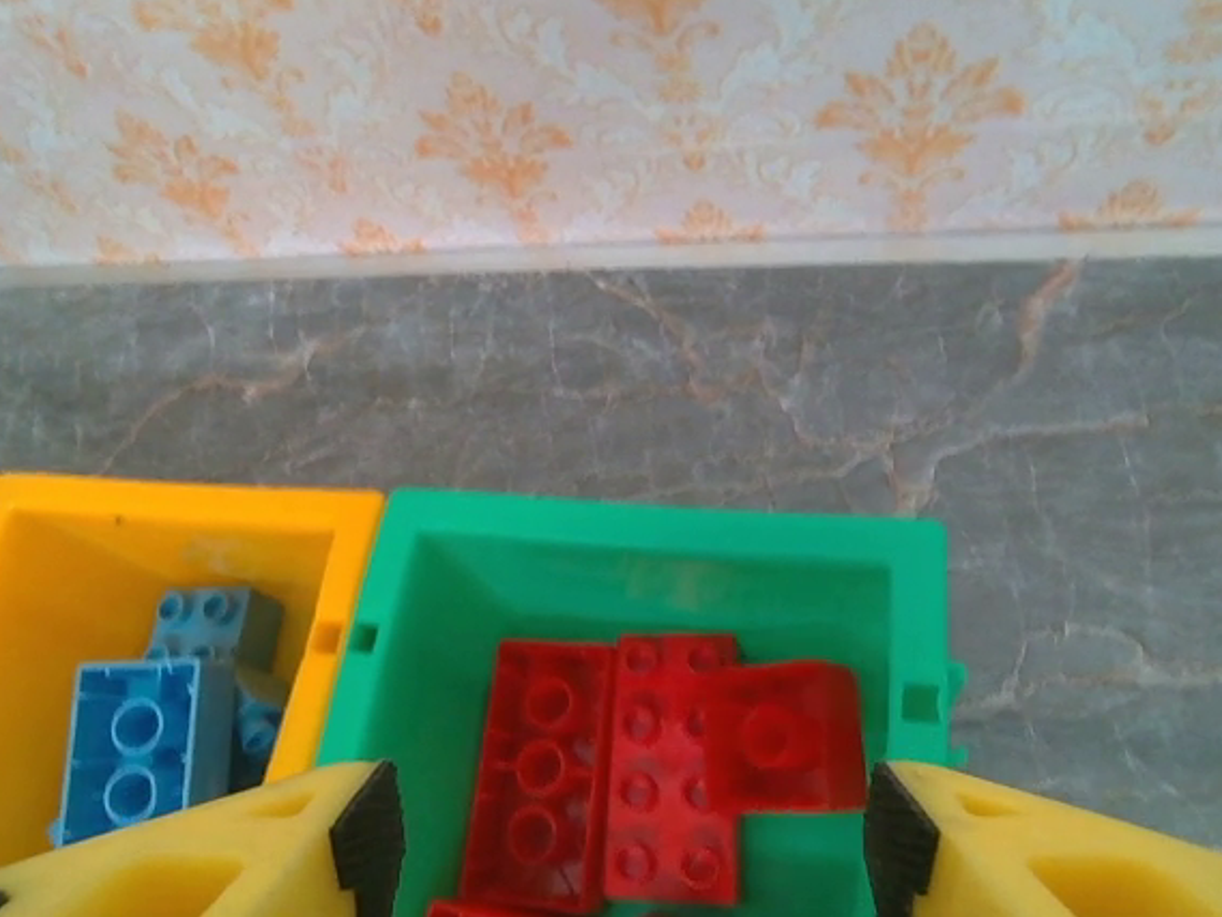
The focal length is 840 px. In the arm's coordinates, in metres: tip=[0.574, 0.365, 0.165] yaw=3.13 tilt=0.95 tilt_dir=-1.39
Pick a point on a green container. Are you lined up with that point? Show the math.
Green container: pixel (471, 572)
Spot straight below the gripper: (773, 861)
Gap right in the image ≈ -0.060 m
Gap up in the image ≈ 0.060 m
Image right, in the arm's axes = (cos(yaw), sin(yaw)) = (cos(3.13), sin(3.13)) = (-1.000, 0.012)
Image up, in the arm's axes = (-sin(yaw), cos(yaw)) = (-0.012, -1.000)
Move = gap right * image right + gap up * image up = -0.060 * (-1.000, 0.012) + 0.060 * (-0.012, -1.000) = (0.059, -0.061) m
Goal = tip + move = (0.574, 0.365) + (0.059, -0.061) = (0.633, 0.304) m
Distance to move = sqrt(0.059^2 + (-0.061)^2) = 0.085 m
Lined up (within 0.02 m)? 0.085 >= 0.02, so no
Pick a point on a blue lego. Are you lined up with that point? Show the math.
Blue lego: pixel (151, 718)
Spot straight below the gripper: (773, 861)
Gap right in the image ≈ -0.147 m
Gap up in the image ≈ 0.032 m
Image right, in the arm's axes = (cos(yaw), sin(yaw)) = (cos(3.13), sin(3.13)) = (-1.000, 0.012)
Image up, in the arm's axes = (-sin(yaw), cos(yaw)) = (-0.012, -1.000)
Move = gap right * image right + gap up * image up = -0.147 * (-1.000, 0.012) + 0.032 * (-0.012, -1.000) = (0.147, -0.034) m
Goal = tip + move = (0.574, 0.365) + (0.147, -0.034) = (0.721, 0.331) m
Distance to move = sqrt(0.147^2 + (-0.034)^2) = 0.151 m
Lined up (within 0.02 m)? 0.151 >= 0.02, so no
